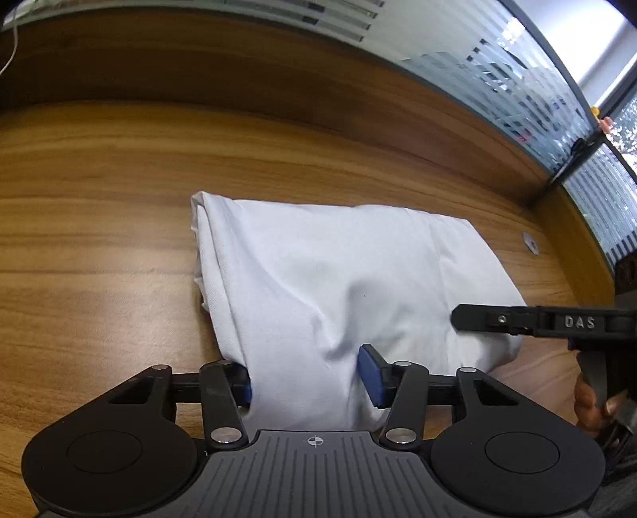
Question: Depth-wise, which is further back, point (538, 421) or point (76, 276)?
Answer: Point (76, 276)

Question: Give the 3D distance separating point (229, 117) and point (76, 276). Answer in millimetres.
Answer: About 277mm

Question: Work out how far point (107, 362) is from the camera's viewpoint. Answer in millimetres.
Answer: About 158mm

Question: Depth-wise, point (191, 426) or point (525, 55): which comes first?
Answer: Point (191, 426)

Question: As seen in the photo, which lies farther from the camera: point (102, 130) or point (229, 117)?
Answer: Point (229, 117)

